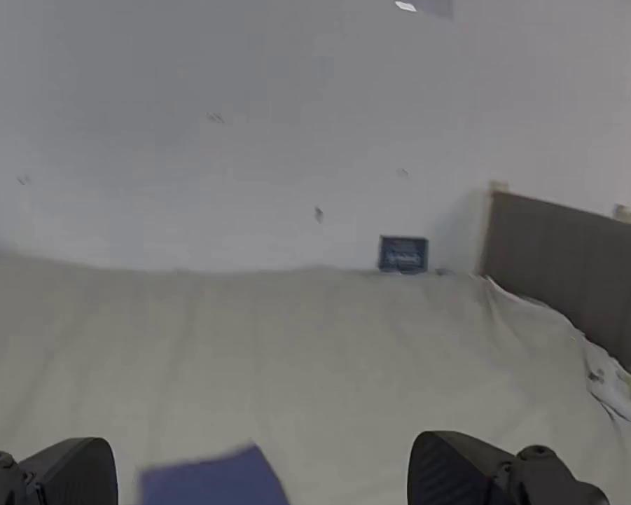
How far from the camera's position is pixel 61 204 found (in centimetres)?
111.2

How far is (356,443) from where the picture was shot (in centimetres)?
50.0

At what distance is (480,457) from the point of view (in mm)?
83

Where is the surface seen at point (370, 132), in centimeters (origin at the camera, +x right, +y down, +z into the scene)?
(18.3, -38.8, 126.0)

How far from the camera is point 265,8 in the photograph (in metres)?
1.10

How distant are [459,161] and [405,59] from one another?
0.40 m

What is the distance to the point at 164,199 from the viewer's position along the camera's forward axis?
46.42 inches

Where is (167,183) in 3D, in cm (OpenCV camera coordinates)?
(-45.9, -21.9, 117.0)

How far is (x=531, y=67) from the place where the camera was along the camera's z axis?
1.31 metres

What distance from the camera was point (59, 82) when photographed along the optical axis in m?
1.02

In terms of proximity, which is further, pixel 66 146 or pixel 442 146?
pixel 442 146

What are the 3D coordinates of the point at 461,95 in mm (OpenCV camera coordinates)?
(522, -546, 1286)

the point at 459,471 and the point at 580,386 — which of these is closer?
the point at 459,471

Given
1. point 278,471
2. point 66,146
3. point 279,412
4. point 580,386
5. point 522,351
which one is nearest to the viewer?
point 278,471

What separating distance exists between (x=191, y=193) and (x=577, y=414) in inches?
45.18

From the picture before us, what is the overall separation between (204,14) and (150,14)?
6.68 inches

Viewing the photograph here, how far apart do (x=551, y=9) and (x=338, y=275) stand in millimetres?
1400

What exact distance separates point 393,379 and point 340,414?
14.5 centimetres

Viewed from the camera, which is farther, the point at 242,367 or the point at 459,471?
the point at 242,367

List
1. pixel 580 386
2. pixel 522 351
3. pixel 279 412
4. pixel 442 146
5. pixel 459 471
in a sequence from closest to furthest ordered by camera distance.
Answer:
pixel 459 471
pixel 279 412
pixel 580 386
pixel 522 351
pixel 442 146

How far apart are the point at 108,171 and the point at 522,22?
160.4 centimetres

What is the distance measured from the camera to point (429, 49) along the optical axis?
4.036 ft

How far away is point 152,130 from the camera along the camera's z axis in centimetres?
112.3
